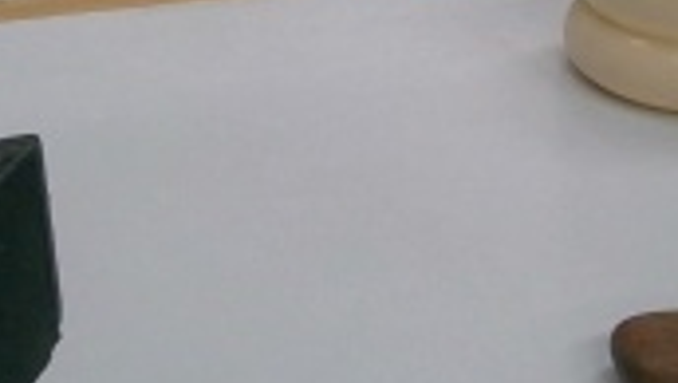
Operator: Estimate the distance between the camera and the spot at (x=159, y=144). Tell me briefly.
Robot: Approximately 33.7 centimeters.
Operator: camera to the spot at (x=644, y=381) distance pls
Tell me briefly.
Robot: Roughly 22.1 centimeters.
Operator: I want to know how far the spot at (x=632, y=329) is from the camera. Tell me briefly.
Robot: The depth is 23.0 centimeters.
Operator: How far is the spot at (x=317, y=108) from where the picture was taken? Tell me briefly.
Robot: Depth: 36.4 centimeters.
